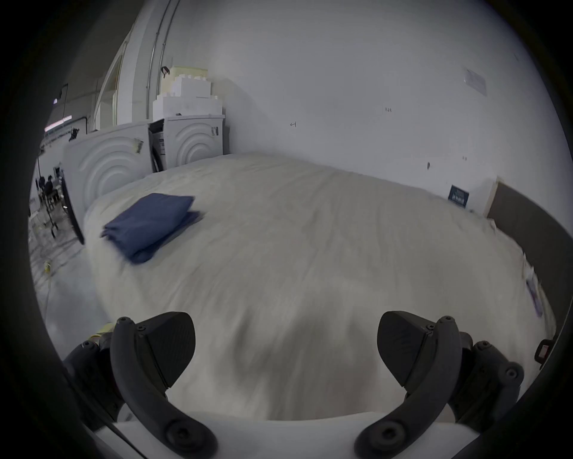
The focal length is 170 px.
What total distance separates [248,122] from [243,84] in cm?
36.6

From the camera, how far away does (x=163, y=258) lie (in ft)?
0.765

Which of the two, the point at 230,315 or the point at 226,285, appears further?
the point at 226,285

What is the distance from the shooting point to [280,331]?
16.5cm

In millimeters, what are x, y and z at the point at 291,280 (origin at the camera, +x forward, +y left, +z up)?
(229, -6, -70)

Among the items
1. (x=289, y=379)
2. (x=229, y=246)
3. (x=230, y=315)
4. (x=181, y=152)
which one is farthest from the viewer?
(x=181, y=152)

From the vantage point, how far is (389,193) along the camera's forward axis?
2.049ft

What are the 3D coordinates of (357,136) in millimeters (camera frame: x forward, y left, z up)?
(934, -459, 613)

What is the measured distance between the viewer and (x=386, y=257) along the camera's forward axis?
0.279 meters

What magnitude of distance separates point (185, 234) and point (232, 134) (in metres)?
1.368

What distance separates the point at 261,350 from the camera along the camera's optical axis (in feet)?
0.475

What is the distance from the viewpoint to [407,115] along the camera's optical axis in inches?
28.31

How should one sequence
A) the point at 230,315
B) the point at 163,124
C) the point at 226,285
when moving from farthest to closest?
1. the point at 163,124
2. the point at 226,285
3. the point at 230,315

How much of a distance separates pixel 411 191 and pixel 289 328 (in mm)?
922

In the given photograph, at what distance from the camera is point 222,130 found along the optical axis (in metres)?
1.201

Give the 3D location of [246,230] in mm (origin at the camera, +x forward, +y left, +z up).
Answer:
(321, 79, 0)

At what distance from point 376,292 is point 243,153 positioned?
1266 mm

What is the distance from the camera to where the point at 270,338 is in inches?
6.19

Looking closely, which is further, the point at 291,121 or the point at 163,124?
the point at 291,121

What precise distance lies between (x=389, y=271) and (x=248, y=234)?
260 millimetres

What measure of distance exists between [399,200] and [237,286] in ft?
2.115

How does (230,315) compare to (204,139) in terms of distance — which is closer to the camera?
(230,315)

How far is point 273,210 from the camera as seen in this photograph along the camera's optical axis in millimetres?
393
